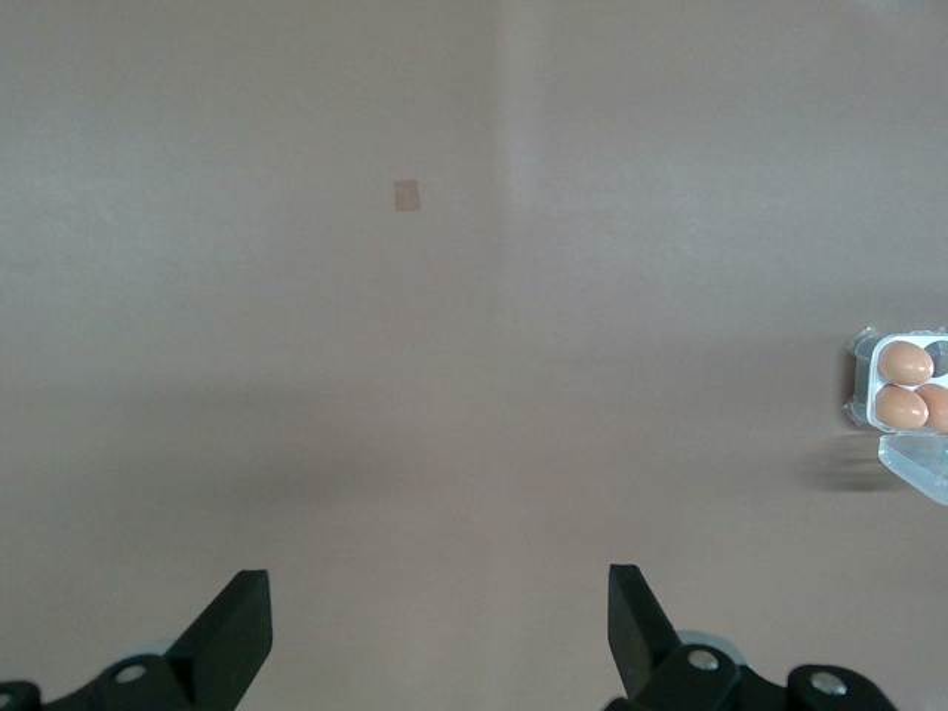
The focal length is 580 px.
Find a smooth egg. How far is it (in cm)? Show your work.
Pixel: (899, 408)
Opposite edges: (902, 387), (902, 428)
Span in the image = 428 - 387 = 41 px
Real span ~ 4.2 cm
Distance = focal length * real span / span in the image = 580 * 4.2 / 41 = 59.4 cm
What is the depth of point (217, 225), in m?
0.565
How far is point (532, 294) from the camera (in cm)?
58.5
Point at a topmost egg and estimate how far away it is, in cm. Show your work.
Pixel: (907, 363)
Opposite edges: (906, 342), (906, 384)
Span in the image = 384 - 342 = 42 px
Real span ~ 4.1 cm
Distance = focal length * real span / span in the image = 580 * 4.1 / 42 = 56.6 cm
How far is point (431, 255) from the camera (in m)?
0.576
